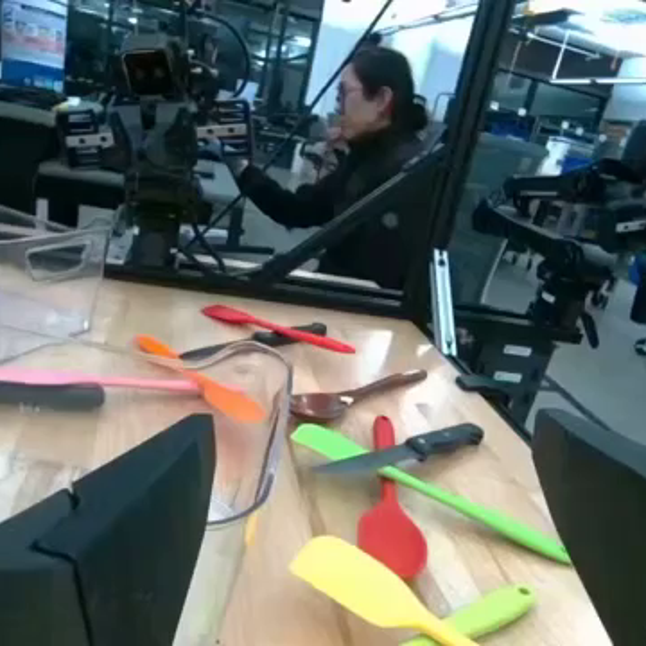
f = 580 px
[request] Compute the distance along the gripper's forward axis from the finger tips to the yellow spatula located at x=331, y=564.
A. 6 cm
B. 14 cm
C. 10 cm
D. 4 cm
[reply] B.
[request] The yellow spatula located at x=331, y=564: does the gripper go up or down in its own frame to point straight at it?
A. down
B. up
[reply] A.
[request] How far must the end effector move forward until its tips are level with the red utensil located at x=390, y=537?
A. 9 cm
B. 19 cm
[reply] B.
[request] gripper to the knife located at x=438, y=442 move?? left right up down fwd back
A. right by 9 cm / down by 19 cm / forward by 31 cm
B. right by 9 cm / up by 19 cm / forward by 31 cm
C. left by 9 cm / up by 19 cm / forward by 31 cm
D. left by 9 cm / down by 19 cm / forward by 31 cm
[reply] A.
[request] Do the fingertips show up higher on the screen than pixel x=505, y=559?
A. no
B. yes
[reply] B.
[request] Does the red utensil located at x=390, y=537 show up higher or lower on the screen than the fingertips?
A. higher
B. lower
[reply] B.
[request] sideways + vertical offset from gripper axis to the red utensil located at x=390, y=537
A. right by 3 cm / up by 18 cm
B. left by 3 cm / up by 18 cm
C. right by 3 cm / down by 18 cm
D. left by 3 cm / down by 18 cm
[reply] C.
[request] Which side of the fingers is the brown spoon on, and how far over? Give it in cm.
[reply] Left by 1 cm.
